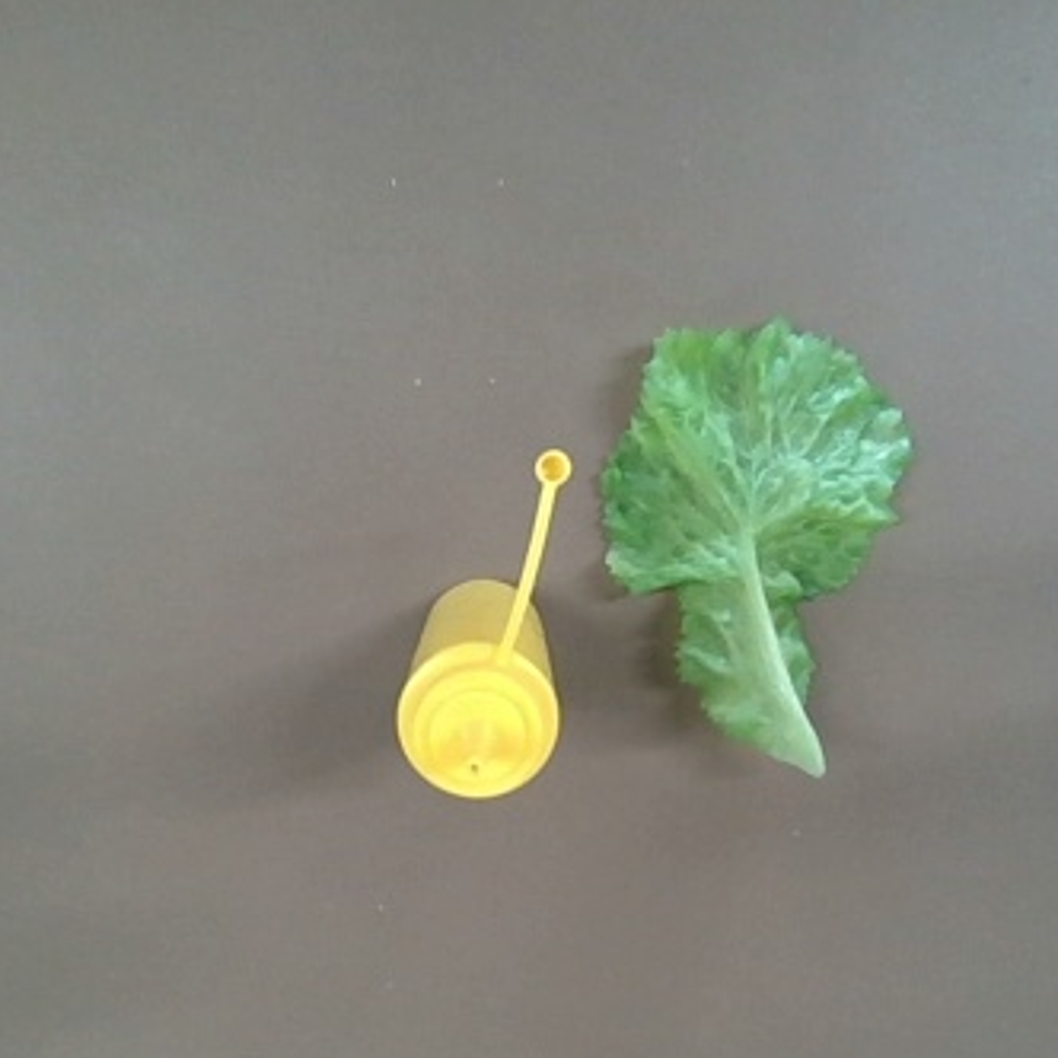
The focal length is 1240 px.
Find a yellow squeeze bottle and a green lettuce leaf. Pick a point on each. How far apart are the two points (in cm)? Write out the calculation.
Yellow squeeze bottle: at (482, 693), depth ≈ 35.1 cm
Green lettuce leaf: at (760, 463), depth ≈ 46.6 cm
Offset across the image ≈ 13.6 cm
Depth offset = 46.6 − 35.1 = 11.5 cm
Distance = √(offset across the image² + depth offset²) = √(13.6² + 11.5²) = 17.8 cm
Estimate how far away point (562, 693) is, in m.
0.503
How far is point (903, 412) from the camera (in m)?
0.476
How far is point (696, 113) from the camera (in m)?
0.453
